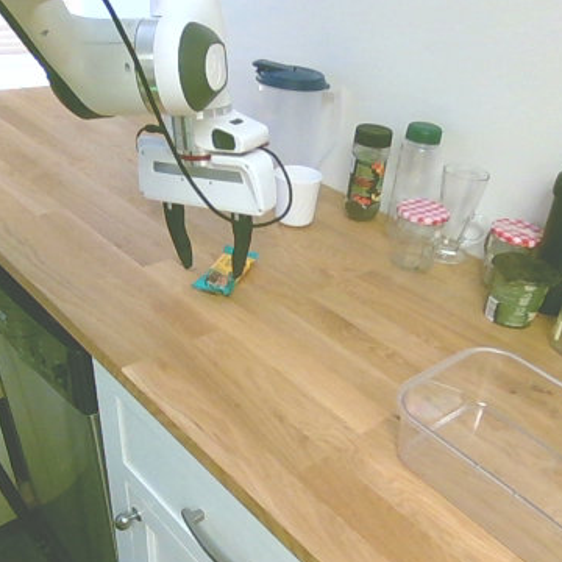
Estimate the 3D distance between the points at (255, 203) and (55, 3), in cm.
29.2
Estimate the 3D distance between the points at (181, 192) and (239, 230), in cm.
9.2
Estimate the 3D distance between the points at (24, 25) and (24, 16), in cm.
1.9
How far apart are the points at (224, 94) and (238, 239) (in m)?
0.17
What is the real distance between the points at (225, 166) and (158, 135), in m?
0.12
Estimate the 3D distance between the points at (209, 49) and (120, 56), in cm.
9.0
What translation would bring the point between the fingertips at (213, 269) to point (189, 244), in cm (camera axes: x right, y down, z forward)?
-3.4, -3.6, 0.5
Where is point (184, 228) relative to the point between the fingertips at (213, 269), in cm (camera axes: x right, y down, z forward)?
-3.7, -5.5, -1.3
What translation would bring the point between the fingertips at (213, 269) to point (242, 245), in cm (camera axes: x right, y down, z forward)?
4.6, -2.4, -4.7
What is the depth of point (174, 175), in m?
0.80
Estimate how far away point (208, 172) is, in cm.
77.8
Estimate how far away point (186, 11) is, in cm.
63.7
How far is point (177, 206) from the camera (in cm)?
83.5
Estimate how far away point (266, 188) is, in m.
0.76
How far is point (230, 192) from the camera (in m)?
0.77
